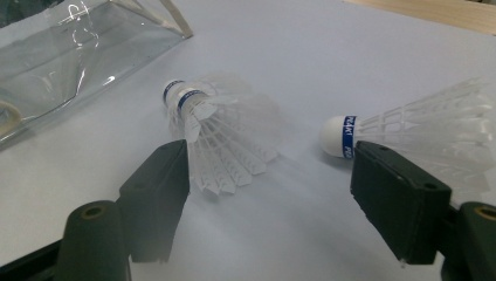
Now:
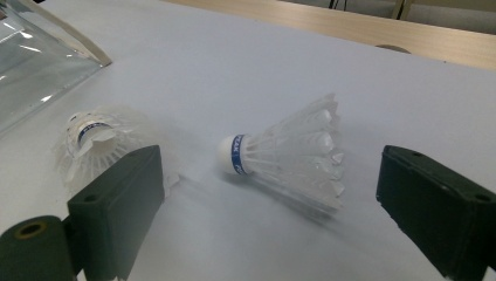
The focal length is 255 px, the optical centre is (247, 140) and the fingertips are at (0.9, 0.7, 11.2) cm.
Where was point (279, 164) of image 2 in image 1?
[406, 149]
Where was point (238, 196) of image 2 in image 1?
[339, 179]
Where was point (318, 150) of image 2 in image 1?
[472, 137]
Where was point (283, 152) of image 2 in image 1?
[415, 137]
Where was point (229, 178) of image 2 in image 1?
[329, 160]
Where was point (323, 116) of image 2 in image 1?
[478, 101]
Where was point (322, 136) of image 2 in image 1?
[479, 122]
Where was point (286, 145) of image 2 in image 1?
[420, 130]
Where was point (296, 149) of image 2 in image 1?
[435, 134]
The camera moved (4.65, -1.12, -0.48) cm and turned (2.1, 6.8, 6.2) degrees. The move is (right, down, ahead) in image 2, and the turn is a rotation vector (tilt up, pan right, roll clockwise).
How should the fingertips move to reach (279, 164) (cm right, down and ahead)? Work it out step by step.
Match in image 1: (406, 149)
Lens distortion: small
Without the rotation = (406, 149) rotated by (-2.1, -6.8, -6.2) degrees = (367, 143)
Parallax in x = 367 - 279 = 88 px
Pixels from centre = 367 - 247 = 120 px
Depth = (focal length * move right - pixels from centre * move ahead) / parallax = (255 * 4.65 - 120 * (-0.48)) / 88 = (1185.75 - (-57.6)) / 88 = 1243.35 / 88 = 14.1 cm
Right of the camera = (x - centre x) * depth / focal length = (279 - 247) * 14.1 / 255 = 1.8 cm
Down from the camera = (y - centre y) * depth / focal length = (164 - 140) * 14.1 / 255 = 1.3 cm
From the fingertips = (right, down, depth) - fingertips = (1.8, 1.3, 14.1) - (0.9, 0.7, 11.2) = (0.9, 0.6, 2.9) cm
Between the fingers? no
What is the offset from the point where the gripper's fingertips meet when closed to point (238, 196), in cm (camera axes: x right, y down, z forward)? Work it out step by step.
Match in image 1: (339, 179)
Lens distortion: small
Without the rotation = (339, 179) rotated by (-2.1, -6.8, -6.2) degrees = (311, 179)
Parallax in x = 311 - 238 = 73 px
Pixels from centre = 311 - 247 = 64 px
Depth = (focal length * move right - pixels from centre * move ahead) / parallax = (255 * 4.65 - 64 * (-0.48)) / 73 = (1185.75 - (-30.72)) / 73 = 1216.47 / 73 = 16.7 cm
Right of the camera = (x - centre x) * depth / focal length = (238 - 247) * 16.7 / 255 = -0.6 cm
Down from the camera = (y - centre y) * depth / focal length = (196 - 140) * 16.7 / 255 = 3.7 cm
From the fingertips = (right, down, depth) - fingertips = (-0.6, 3.7, 16.7) - (0.9, 0.7, 11.2) = (-1.5, 3.0, 5.5) cm
Between the fingers? no
